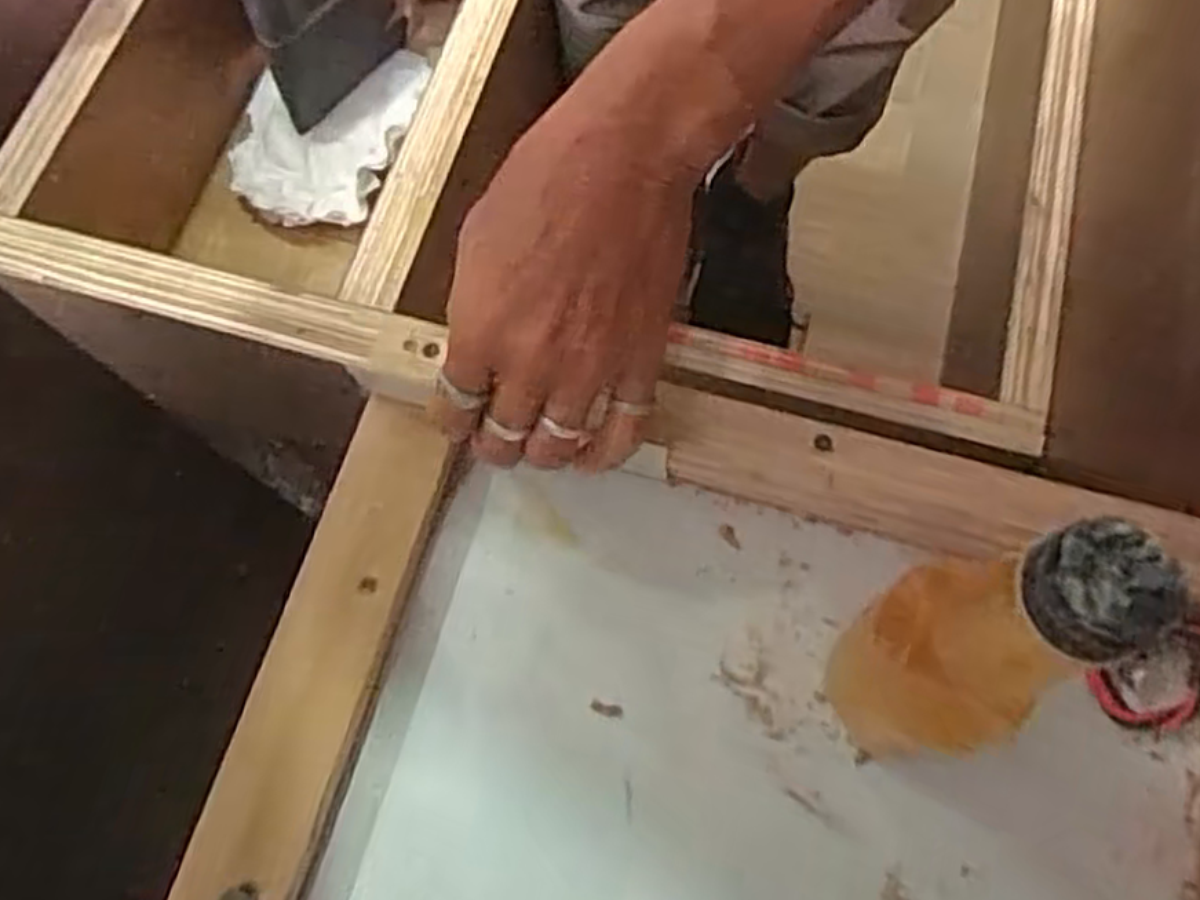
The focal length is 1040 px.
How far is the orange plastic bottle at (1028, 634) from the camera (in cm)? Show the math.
Edges: (842, 727), (1160, 540)
Actual size: about 11.2 cm
Apparent size = sqrt((1160 - 842)^2 + (727 - 540)^2) = 369 px
Depth = focal length * actual size / apparent size = 1040 * 11.2 / 369 = 31.6 cm
